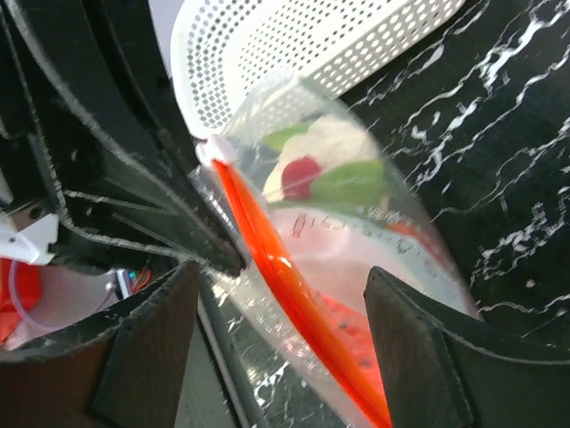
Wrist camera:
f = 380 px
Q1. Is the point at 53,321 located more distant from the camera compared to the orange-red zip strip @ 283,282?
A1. yes

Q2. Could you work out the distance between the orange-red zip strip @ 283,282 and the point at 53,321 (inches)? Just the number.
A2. 29.5

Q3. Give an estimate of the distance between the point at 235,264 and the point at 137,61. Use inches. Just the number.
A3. 3.4

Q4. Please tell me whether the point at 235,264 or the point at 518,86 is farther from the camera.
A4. point at 518,86

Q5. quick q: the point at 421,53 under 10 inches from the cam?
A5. no

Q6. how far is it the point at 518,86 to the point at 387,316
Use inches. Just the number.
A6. 11.9

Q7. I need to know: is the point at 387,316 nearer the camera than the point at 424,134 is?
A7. yes

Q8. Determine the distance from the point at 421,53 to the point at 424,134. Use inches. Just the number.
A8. 3.4

